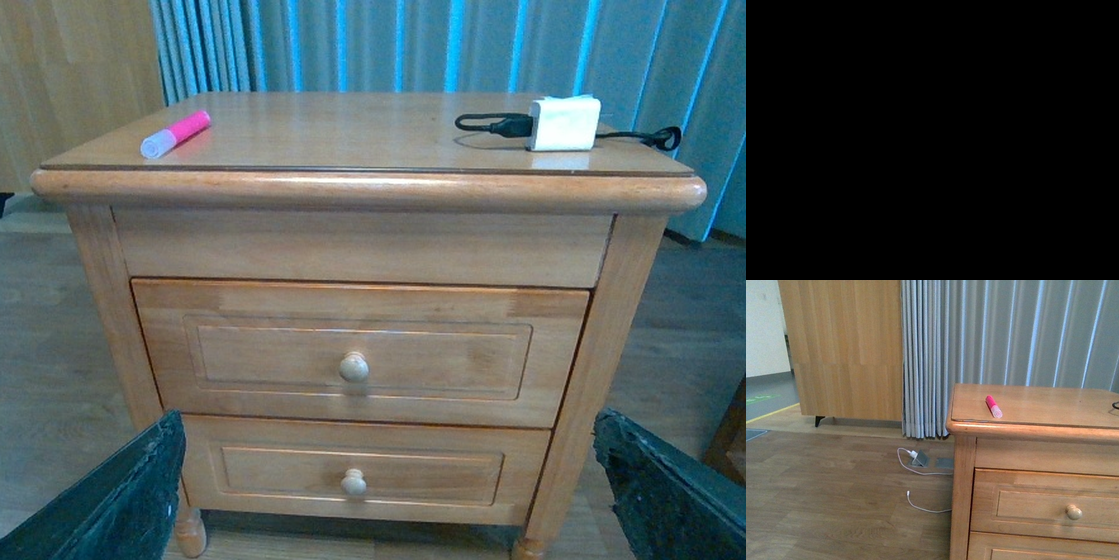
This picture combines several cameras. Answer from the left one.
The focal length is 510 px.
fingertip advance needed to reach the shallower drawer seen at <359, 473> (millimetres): 287
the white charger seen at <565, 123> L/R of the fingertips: right
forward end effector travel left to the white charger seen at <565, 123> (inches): 12.6
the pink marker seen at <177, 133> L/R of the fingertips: left
